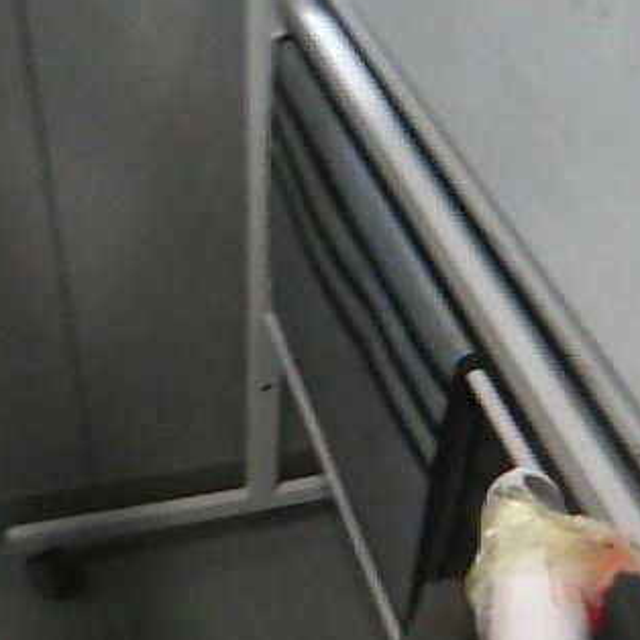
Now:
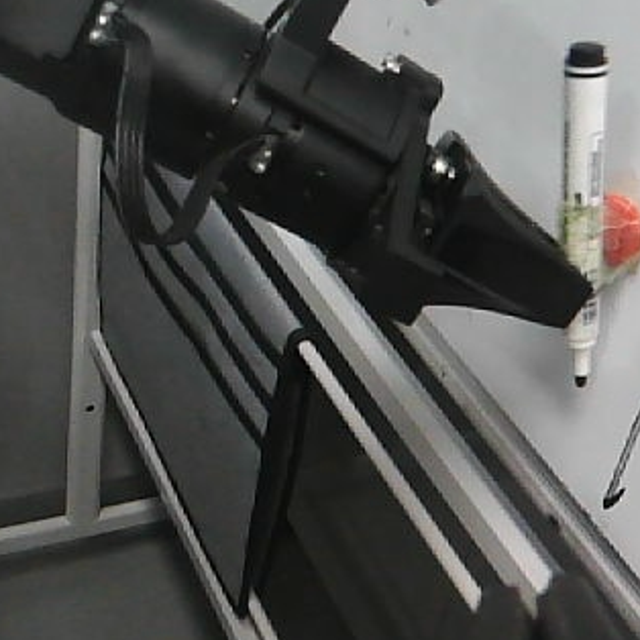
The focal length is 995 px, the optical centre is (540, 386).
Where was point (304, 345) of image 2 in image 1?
[475, 374]
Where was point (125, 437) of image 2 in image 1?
[299, 420]
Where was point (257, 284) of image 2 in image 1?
[426, 297]
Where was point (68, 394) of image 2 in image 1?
[245, 373]
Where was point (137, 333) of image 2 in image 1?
[307, 324]
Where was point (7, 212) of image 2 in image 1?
[181, 190]
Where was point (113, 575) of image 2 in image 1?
[291, 548]
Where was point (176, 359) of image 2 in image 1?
[344, 360]
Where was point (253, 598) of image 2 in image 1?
hidden
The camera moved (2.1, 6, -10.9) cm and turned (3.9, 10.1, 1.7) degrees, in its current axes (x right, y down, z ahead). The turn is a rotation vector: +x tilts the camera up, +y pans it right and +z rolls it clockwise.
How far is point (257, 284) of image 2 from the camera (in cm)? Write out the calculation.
In image 1: (426, 297)
Lens distortion: small
With the camera's turn undone = (426, 297) rotated by (-3.9, -10.1, -1.7) degrees = (242, 369)
Shift in y = 369 - 284 = 85 px
Pixels from centre = 369 - 386 = -17 px
Depth = (focal length · move down - pixels from centre · move ahead) / shift = (995 · 6 - (-17) · (-10.9)) / 85 = (5970 - 185.3) / 85 = 5784.7 / 85 = 68.1 cm
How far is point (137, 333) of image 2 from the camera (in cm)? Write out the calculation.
In image 1: (307, 324)
Lens distortion: small
With the camera's turn undone = (307, 324) rotated by (-3.9, -10.1, -1.7) degrees = (112, 400)
Shift in y = 400 - 333 = 67 px
Pixels from centre = 400 - 386 = 14 px
Depth = (focal length · move down - pixels from centre · move ahead) / shift = (995 · 6 - 14 · (-10.9)) / 67 = (5970 - (-152.6)) / 67 = 6122.6 / 67 = 91.4 cm
